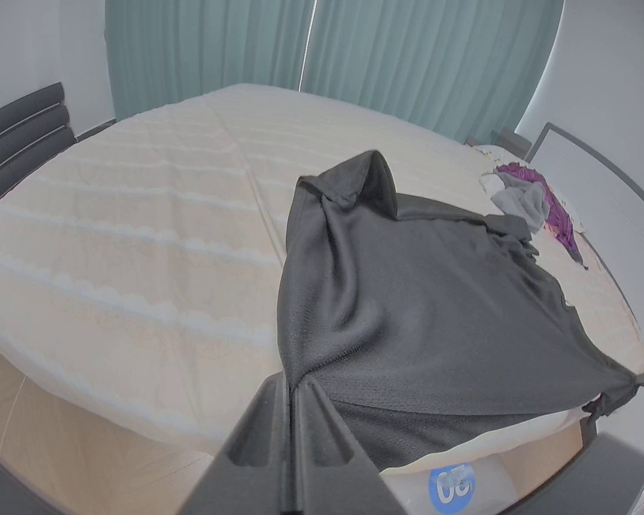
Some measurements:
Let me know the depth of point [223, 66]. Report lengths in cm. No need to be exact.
Roughly 118cm.
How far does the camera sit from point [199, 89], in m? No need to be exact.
Looks like 1.28m.
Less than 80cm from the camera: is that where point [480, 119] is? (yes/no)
No.
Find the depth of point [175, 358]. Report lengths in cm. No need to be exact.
That's 13cm.
